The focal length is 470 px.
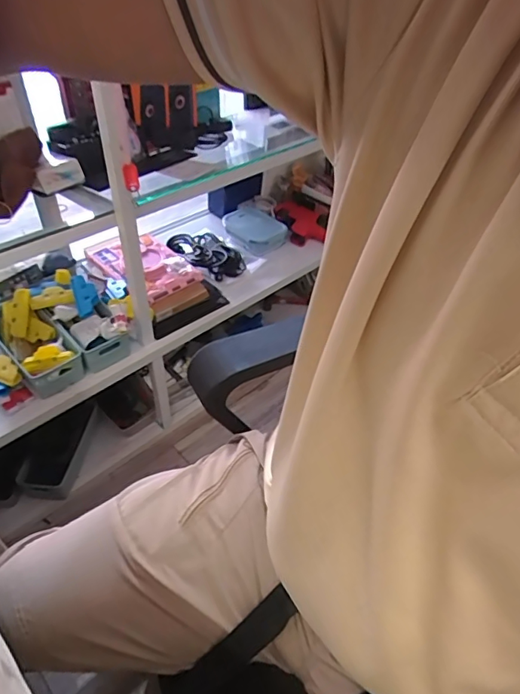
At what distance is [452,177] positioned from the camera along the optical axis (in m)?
0.176

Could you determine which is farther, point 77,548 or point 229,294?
point 229,294

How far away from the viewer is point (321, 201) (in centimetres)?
137.4

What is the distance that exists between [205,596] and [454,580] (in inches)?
11.40

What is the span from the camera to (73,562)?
47.8cm

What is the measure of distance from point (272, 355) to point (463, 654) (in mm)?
344

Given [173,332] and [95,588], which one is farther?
[173,332]

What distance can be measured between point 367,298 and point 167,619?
394 millimetres

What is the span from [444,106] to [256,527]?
0.399 metres

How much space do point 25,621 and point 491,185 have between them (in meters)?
0.533

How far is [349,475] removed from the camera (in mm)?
260

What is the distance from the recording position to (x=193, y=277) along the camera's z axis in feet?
3.719

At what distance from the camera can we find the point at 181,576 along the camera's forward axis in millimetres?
450

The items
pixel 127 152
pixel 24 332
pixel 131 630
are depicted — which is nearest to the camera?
pixel 131 630

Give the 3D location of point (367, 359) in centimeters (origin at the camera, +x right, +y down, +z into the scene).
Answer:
(5.0, 0.6, 22.0)

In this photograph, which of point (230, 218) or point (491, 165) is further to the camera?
point (230, 218)

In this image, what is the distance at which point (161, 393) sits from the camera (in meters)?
1.197

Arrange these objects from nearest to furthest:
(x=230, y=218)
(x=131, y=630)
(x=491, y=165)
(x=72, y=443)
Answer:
(x=491, y=165) < (x=131, y=630) < (x=72, y=443) < (x=230, y=218)

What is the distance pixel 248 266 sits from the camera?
1.239 m

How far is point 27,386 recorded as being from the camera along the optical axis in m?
0.908

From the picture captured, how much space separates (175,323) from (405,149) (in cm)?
91.1

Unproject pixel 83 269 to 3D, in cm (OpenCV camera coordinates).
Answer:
(-46.3, -20.3, 124.0)

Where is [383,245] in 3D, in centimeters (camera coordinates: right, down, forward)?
(5.2, -4.3, 19.9)
